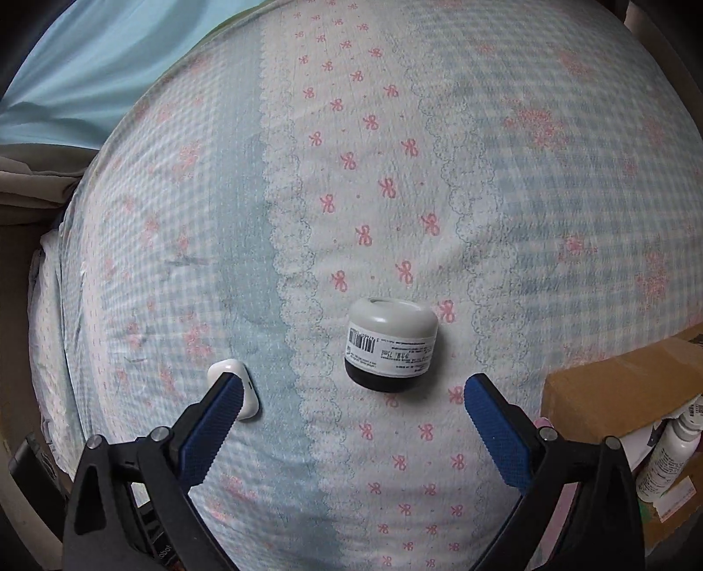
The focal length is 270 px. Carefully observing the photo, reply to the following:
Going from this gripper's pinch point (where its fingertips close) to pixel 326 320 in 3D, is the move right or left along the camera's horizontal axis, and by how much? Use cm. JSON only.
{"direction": "left", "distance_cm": 2.1}

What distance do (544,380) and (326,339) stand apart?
17.1cm

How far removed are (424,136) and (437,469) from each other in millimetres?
261

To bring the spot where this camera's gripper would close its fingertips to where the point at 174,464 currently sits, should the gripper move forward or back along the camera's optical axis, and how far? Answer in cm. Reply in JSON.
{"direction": "back", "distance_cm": 7.4}

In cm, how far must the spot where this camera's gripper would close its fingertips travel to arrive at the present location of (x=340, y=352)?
7.5

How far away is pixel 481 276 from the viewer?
0.544 ft

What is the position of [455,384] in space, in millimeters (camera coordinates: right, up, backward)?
(73, -60, -175)

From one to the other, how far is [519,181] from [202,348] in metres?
0.322

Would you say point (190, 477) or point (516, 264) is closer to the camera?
point (190, 477)

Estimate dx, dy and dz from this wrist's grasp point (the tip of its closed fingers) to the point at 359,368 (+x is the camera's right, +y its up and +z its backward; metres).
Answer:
(0.003, -0.003, -0.022)

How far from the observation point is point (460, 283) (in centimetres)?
17.1

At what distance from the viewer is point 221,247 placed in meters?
0.234

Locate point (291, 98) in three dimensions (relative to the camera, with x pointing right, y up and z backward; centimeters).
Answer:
(-5.9, 19.7, -20.3)

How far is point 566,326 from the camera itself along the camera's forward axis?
0.481ft

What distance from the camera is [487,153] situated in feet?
0.512

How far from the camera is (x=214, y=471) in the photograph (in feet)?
0.857

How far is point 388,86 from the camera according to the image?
17.4cm

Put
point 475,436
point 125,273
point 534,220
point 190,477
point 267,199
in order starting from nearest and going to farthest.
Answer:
1. point 190,477
2. point 534,220
3. point 475,436
4. point 267,199
5. point 125,273

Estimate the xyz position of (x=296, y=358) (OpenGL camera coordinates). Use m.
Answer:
(-0.046, -0.048, -0.216)

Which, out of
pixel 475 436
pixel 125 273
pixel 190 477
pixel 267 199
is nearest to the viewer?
pixel 190 477

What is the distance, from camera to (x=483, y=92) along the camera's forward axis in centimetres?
15.0

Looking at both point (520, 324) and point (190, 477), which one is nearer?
point (190, 477)

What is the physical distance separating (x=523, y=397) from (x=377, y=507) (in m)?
0.167

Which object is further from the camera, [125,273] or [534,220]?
[125,273]

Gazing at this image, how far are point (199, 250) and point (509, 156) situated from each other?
0.292m

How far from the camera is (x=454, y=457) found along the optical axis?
0.176m

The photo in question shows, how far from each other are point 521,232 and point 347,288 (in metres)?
0.132
